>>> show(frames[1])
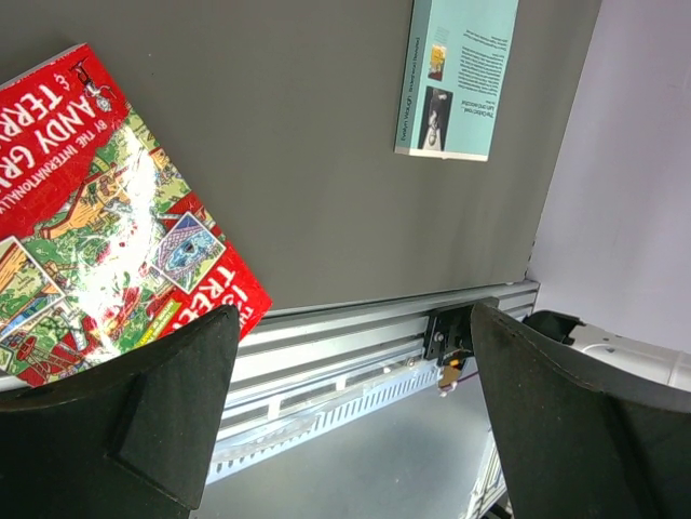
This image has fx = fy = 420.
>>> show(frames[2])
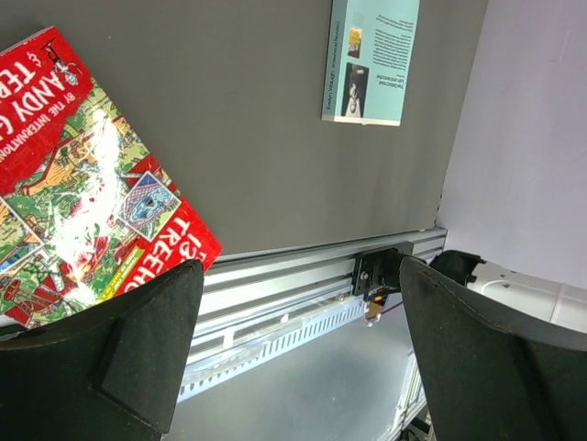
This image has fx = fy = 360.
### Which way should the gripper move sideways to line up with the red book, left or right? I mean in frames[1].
left

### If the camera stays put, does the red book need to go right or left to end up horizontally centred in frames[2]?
right

